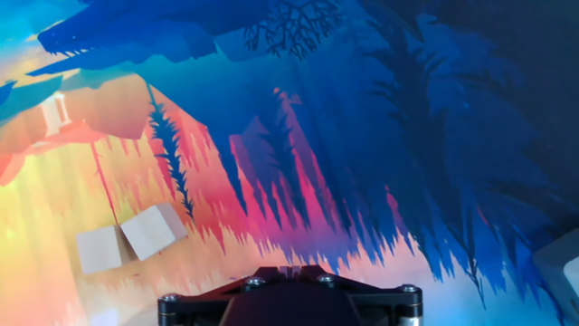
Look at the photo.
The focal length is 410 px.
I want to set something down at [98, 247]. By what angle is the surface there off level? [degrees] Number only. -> 0
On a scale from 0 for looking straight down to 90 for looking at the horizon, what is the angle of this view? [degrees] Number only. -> 5
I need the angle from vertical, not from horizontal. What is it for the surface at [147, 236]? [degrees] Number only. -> 89
